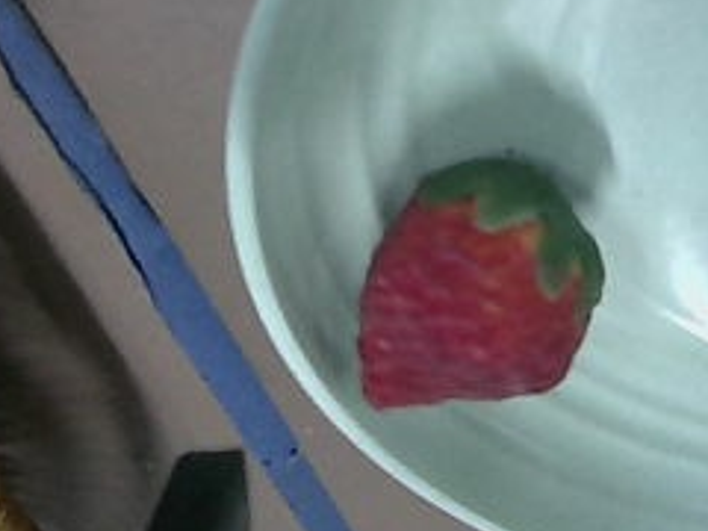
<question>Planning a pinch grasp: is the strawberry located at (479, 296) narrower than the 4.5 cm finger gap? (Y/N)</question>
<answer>Y.</answer>
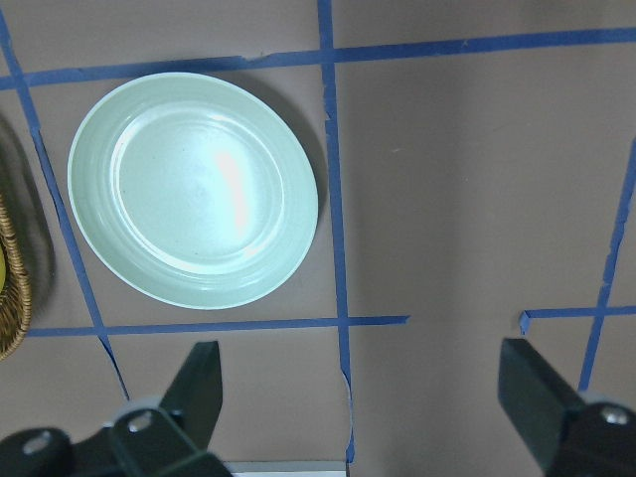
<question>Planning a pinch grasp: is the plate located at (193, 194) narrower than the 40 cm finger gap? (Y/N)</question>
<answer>Y.</answer>
